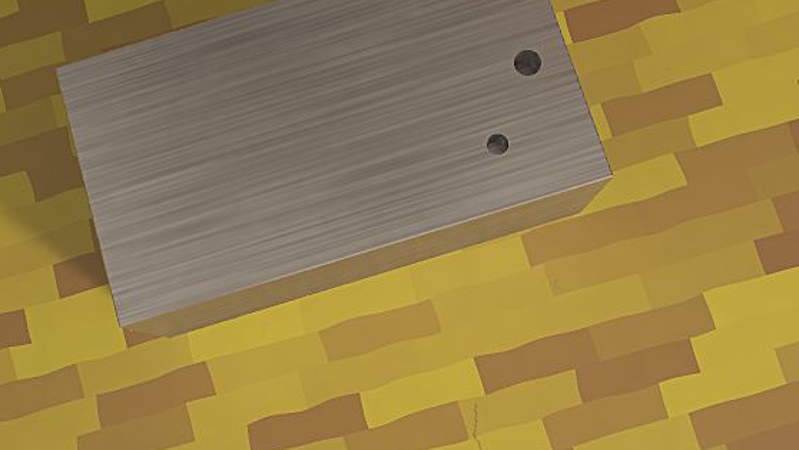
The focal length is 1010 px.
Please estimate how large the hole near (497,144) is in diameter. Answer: 6 mm
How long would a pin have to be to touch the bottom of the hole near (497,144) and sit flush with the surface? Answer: 10 mm
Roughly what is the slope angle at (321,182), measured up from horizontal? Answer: 0°
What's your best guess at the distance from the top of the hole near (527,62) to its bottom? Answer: 12 mm
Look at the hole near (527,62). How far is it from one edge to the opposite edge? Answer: 8 mm
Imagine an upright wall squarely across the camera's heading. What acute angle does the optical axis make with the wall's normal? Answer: 81°
